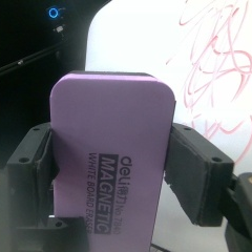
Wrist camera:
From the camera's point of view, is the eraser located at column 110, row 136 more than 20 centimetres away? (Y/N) N
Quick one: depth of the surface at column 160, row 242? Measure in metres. 0.203
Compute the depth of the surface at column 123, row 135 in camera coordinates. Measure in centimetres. 8.6
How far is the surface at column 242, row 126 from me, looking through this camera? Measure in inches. 6.8
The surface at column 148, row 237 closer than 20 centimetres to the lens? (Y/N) Y
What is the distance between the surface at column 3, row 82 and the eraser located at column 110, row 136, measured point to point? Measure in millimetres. 1294
